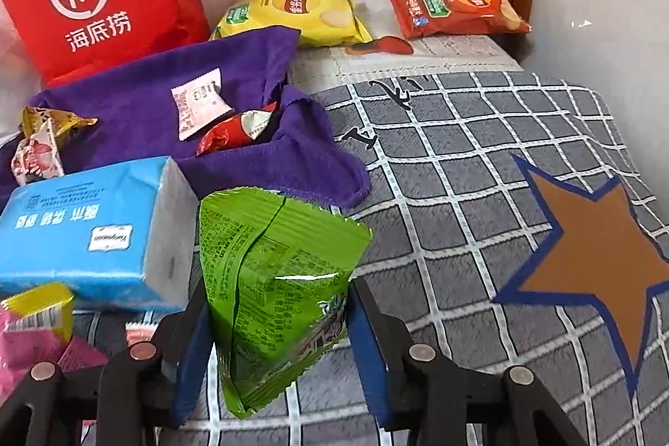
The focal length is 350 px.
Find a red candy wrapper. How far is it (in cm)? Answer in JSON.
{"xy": [240, 130], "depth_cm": 24.1}
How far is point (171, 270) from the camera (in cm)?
18.6
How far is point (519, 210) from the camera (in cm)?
19.7
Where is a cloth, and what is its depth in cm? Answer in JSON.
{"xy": [131, 102], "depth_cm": 36.3}
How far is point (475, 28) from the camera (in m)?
0.37
